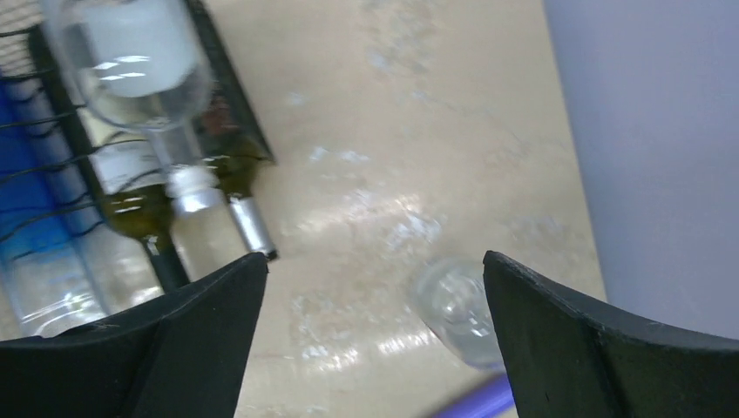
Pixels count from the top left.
Prompt: Depth to the wine bottle at (124,178), please.
Response: ~0.343 metres

Prompt: Check whether the wine bottle at (124,178) lies right of the TCP.
Response: no

